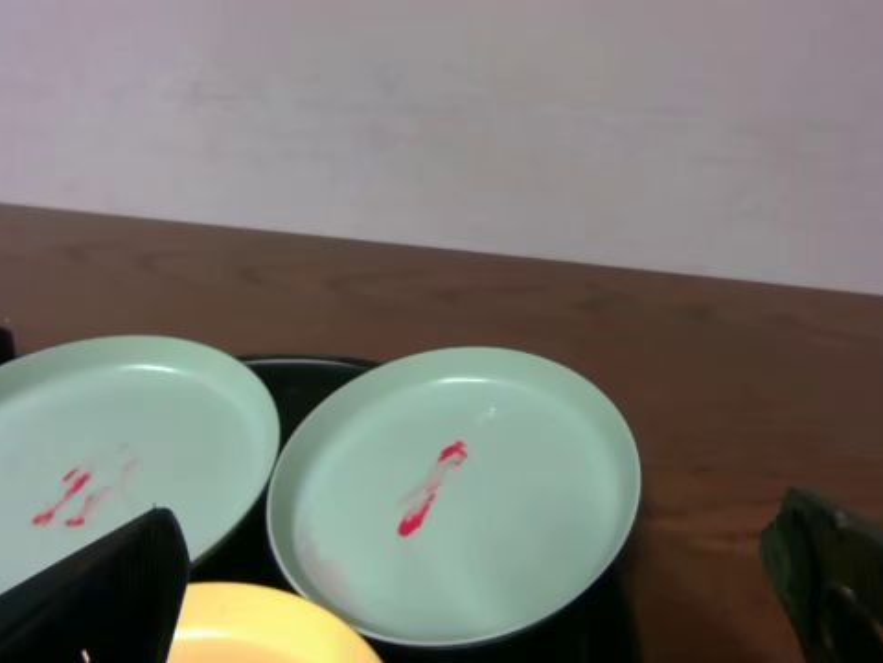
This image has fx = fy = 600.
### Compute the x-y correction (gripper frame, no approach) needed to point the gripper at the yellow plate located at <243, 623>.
8.9 cm left / 13.7 cm down

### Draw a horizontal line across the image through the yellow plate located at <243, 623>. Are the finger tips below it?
no

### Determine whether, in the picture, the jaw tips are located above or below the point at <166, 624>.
above

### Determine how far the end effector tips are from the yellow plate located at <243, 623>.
roughly 19.0 cm

